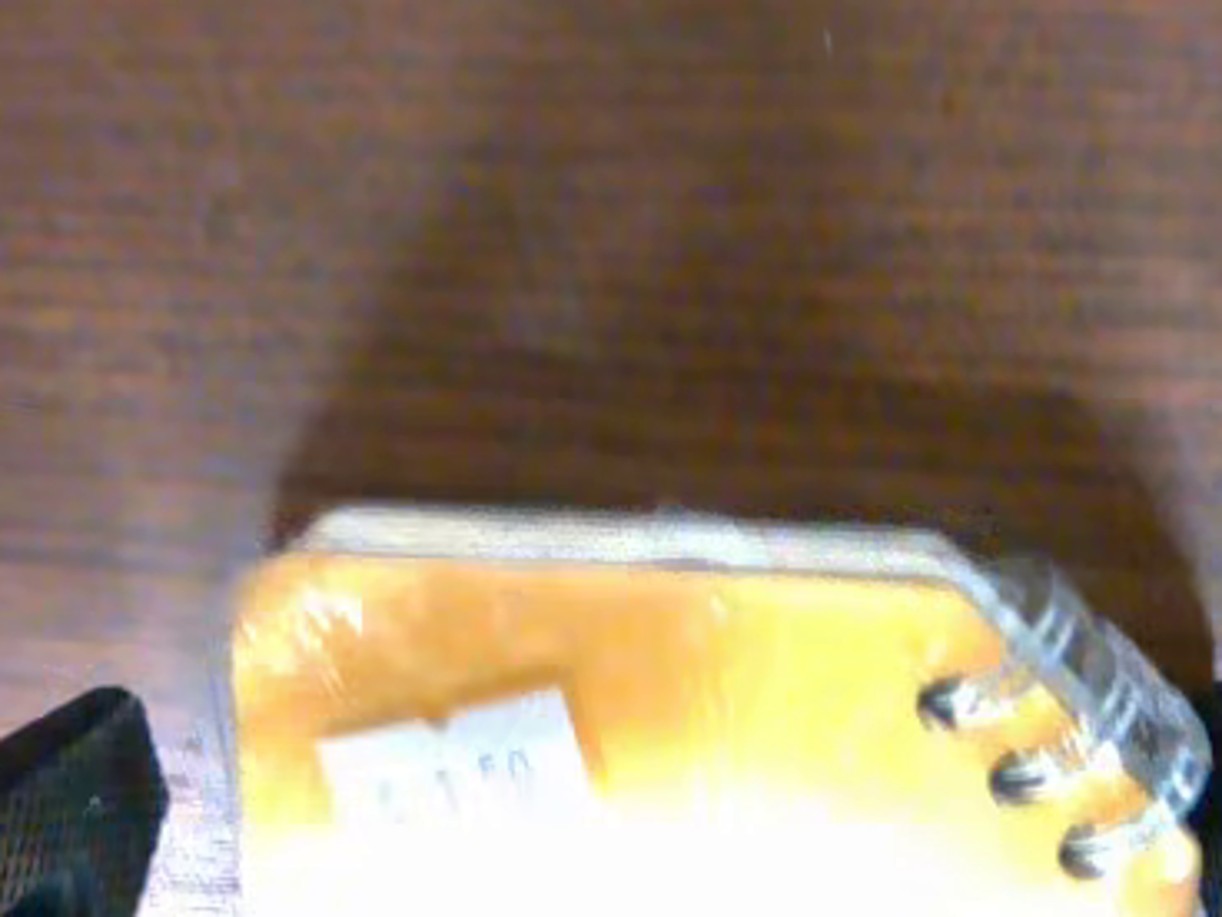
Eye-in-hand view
For this image, determine the depth of the white barcode sticker at column 493, row 762. Answer in inches. No need to be exact. Answer in JSON.
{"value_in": 3}

